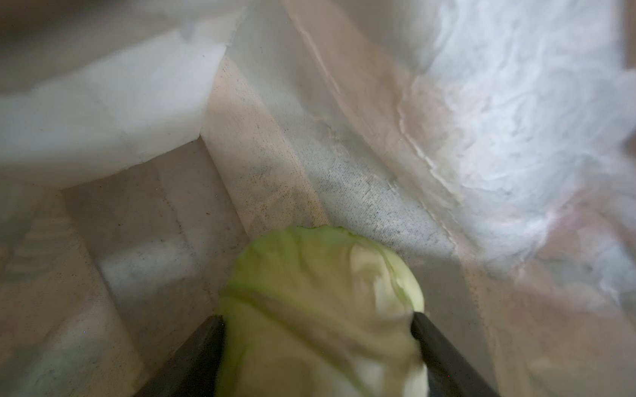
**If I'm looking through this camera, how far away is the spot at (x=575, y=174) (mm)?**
63 millimetres

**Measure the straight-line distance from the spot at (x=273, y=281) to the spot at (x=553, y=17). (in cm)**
9.2 centimetres

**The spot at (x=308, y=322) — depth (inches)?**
3.0 inches

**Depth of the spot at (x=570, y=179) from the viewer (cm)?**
6.5 centimetres

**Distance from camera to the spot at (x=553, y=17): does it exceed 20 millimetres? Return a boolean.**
True

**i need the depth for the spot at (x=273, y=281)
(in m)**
0.087 metres

